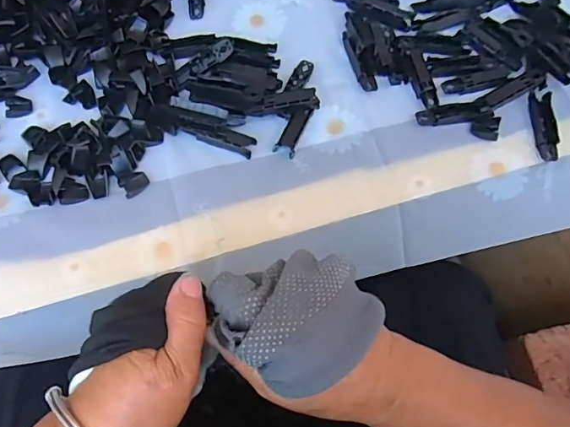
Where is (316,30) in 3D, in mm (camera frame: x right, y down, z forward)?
(26, -168, 478)

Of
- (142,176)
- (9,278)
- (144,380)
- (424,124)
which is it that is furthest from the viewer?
(424,124)

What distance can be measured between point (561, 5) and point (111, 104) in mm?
436

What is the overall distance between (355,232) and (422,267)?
7.9 cm

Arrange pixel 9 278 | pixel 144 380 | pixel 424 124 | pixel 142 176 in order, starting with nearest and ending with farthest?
pixel 144 380 → pixel 9 278 → pixel 142 176 → pixel 424 124

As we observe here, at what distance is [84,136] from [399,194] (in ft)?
0.87

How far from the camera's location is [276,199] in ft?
1.31

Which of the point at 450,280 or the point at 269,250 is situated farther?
the point at 450,280

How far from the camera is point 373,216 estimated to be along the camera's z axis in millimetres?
411

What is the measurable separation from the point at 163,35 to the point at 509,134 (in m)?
0.32

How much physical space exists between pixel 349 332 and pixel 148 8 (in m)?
0.35

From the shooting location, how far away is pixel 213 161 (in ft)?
1.36

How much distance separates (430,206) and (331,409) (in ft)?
0.72

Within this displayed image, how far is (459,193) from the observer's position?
43.3 centimetres

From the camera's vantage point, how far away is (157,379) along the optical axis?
232 millimetres

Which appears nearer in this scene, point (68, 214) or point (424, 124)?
point (68, 214)

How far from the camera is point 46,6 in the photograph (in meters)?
0.43

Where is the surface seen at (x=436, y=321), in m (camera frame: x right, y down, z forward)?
(0.128, 0.095, 0.428)

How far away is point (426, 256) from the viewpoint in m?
0.43

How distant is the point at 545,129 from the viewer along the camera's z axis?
0.45 meters

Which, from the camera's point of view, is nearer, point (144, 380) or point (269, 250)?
point (144, 380)

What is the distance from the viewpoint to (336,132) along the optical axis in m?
0.44

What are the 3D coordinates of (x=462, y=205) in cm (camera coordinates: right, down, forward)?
(14.8, -0.4, 43.7)
